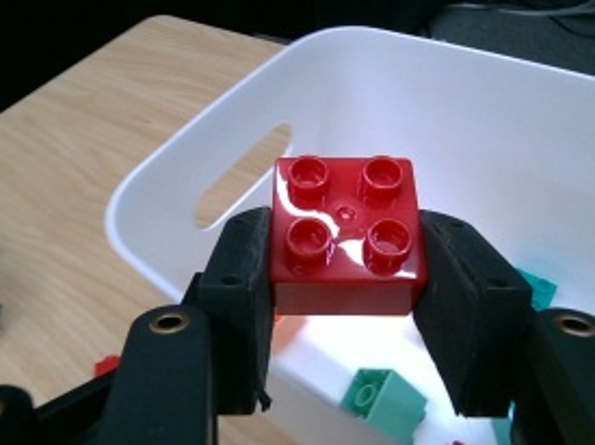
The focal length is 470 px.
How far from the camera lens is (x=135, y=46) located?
0.592 meters

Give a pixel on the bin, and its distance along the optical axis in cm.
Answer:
(174, 191), 22.3 cm

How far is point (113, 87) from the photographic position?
1.761ft

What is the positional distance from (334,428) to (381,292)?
0.075m

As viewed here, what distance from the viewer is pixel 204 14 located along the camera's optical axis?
1.255 metres

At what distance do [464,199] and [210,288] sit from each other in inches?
9.82

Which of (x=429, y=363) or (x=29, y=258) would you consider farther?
(x=29, y=258)

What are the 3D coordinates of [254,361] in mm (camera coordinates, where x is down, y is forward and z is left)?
(23, 77, 7)

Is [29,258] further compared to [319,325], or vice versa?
[29,258]

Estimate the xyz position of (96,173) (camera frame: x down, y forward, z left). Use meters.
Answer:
(-0.045, 0.441, 0.187)

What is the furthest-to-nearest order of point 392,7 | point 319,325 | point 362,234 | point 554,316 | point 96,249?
point 392,7
point 96,249
point 319,325
point 362,234
point 554,316

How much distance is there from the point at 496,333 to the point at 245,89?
0.195 m

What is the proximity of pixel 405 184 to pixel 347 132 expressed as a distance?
20.1 centimetres

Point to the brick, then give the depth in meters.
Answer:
(347, 234), 0.100 meters

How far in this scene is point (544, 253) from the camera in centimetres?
27.8

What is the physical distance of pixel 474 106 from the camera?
24.8 centimetres

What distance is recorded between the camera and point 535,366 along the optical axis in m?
0.066

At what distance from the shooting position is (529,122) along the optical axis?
0.768ft

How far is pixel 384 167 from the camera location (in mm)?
108
